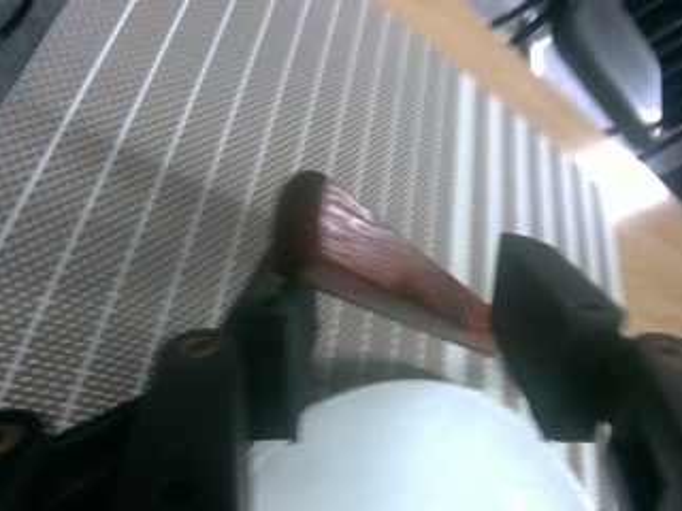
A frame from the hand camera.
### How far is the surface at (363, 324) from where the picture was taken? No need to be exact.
0.16m

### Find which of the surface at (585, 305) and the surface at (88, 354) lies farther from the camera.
the surface at (88, 354)

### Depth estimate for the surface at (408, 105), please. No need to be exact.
0.21m

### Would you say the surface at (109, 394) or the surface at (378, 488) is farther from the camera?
the surface at (378, 488)

